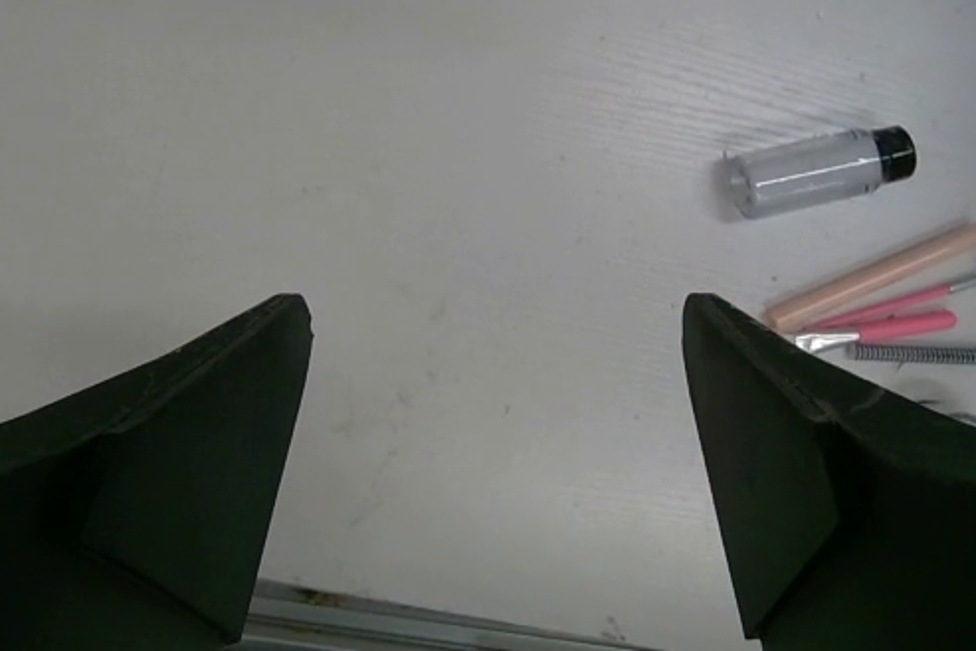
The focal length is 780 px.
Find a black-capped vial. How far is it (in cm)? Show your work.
Position in the image: (812, 173)
Edges: (728, 189), (914, 150)
Span in the image = √((914 - 728)² + (189 - 150)²) = 190 px
True span ≈ 9.6 cm
Depth = focal length · true span / span in the image = 780 · 9.6 / 190 = 39.4 cm
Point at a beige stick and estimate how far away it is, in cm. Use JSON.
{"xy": [794, 313], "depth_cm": 42.3}
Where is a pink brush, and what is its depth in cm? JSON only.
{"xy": [939, 321], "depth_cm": 42.7}
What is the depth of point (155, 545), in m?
0.09
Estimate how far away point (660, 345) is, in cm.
42.5
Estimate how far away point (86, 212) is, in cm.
40.8
